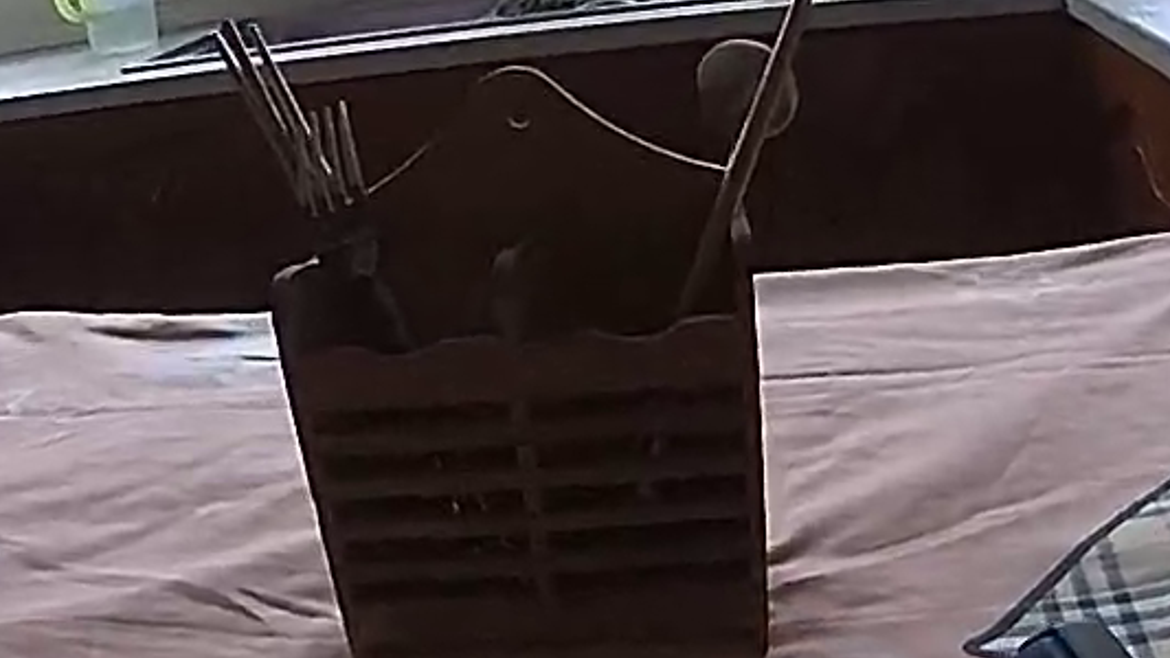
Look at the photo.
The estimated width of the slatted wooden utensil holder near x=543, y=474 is 14.5 cm.
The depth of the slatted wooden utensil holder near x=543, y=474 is 41.5 cm.
